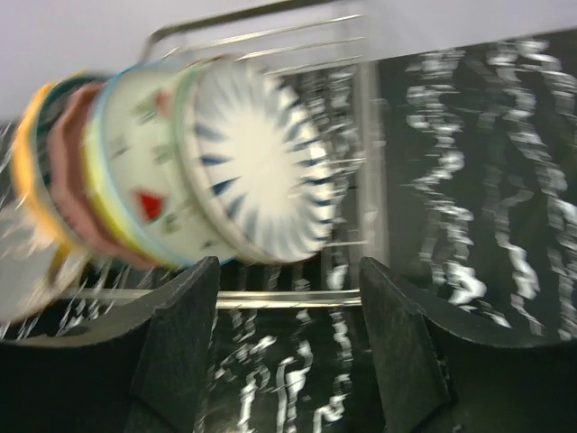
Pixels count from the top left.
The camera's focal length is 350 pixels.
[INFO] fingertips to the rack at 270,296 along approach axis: 102 mm.
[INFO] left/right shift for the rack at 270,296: 21 mm left.
